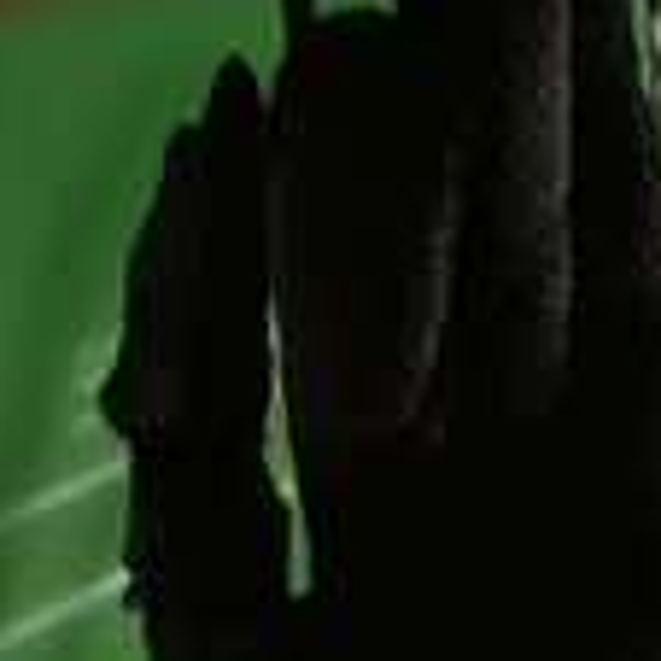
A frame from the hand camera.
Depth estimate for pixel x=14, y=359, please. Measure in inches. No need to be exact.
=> about 48 inches
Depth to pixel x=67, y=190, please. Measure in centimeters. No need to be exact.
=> about 122 centimeters
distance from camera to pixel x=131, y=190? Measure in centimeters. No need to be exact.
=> about 124 centimeters
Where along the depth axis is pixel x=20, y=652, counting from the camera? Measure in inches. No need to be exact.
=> about 49 inches
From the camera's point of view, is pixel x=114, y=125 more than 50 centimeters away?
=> yes
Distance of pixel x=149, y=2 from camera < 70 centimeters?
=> no
